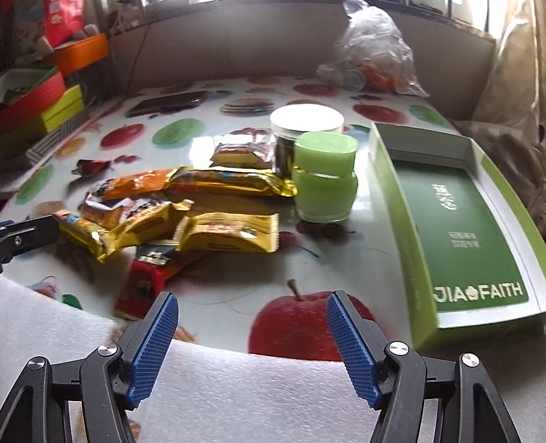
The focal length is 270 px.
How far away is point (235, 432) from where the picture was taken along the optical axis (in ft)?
0.349

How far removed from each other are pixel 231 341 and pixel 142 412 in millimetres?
74

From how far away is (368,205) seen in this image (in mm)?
236

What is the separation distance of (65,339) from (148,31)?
75.3 cm

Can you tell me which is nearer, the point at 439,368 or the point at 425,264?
the point at 439,368

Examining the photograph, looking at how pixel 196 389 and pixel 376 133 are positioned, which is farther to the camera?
pixel 376 133

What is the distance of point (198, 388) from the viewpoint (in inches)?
4.90

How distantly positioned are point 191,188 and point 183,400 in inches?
7.53

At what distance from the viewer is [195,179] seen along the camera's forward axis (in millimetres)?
245

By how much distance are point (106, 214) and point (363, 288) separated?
22.8 centimetres

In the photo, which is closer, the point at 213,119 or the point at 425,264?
the point at 425,264

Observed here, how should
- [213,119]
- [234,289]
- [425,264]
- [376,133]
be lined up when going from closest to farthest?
[425,264] < [234,289] < [376,133] < [213,119]

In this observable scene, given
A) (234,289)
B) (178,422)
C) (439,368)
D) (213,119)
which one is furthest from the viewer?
(213,119)

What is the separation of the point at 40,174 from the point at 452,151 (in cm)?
64.0

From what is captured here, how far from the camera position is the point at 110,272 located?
0.190m

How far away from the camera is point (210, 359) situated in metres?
0.137

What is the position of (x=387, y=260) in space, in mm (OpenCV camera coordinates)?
(89, 30, 191)

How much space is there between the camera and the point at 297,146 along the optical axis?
0.191 metres

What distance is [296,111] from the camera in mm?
250

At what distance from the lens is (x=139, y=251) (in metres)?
0.181

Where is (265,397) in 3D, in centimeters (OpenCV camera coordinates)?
(-0.2, 9.5, 12.1)

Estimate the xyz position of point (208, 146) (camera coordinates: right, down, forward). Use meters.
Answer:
(-0.083, -0.098, 0.329)

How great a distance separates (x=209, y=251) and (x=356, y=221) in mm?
125
